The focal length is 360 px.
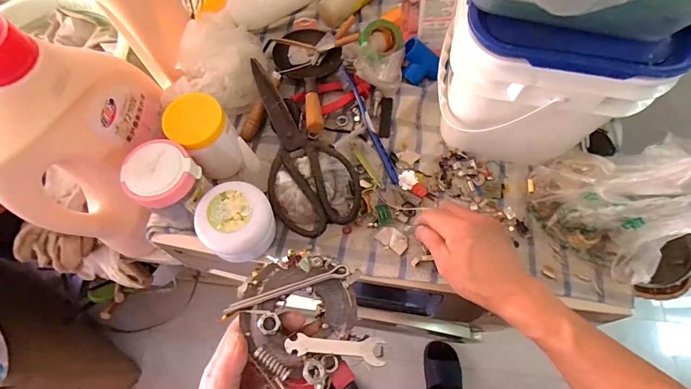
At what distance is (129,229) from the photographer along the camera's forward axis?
51.1cm

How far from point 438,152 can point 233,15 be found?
36.0cm

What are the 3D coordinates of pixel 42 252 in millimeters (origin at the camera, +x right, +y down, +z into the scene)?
(-454, 87, 544)

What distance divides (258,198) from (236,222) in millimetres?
38

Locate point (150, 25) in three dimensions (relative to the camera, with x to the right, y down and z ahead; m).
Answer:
(-0.244, -0.212, 0.456)

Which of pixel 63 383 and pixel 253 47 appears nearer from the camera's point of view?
pixel 253 47

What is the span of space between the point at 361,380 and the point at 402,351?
18.7 centimetres

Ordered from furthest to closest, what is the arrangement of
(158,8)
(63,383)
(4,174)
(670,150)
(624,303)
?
(63,383) > (158,8) > (624,303) > (670,150) > (4,174)

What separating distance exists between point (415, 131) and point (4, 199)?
46.7cm

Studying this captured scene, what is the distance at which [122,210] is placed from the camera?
497 mm

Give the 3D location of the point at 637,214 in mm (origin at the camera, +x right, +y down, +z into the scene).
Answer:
(291, 20, 362)

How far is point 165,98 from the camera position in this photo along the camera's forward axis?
492mm

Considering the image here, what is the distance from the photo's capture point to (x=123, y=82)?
0.433 meters

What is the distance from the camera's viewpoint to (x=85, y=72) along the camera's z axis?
378mm

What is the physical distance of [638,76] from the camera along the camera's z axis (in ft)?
0.986

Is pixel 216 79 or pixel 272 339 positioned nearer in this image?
pixel 272 339

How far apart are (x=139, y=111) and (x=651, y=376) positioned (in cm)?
59.9

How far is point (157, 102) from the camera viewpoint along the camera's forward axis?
19.74 inches

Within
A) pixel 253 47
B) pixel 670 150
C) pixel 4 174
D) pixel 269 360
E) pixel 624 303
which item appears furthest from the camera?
pixel 253 47

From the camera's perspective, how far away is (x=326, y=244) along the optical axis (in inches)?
17.74

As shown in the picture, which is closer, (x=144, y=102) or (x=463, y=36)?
(x=463, y=36)

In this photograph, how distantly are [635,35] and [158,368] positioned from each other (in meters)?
1.578

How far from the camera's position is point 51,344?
0.960m
